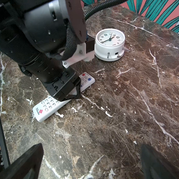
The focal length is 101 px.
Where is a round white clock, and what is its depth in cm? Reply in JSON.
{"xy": [110, 45], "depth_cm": 34.2}
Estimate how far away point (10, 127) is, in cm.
26.5
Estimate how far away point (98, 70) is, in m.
0.346
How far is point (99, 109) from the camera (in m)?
0.277
